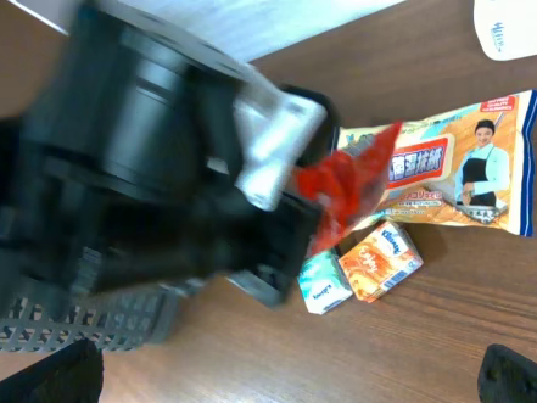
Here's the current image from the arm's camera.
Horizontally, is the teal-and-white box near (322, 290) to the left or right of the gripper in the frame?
Right

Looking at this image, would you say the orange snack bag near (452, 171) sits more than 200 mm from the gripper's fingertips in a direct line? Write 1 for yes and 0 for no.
1

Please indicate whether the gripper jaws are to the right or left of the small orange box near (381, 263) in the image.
Left

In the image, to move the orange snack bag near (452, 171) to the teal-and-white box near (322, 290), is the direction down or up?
Down

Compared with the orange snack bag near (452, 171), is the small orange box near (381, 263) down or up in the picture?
Down

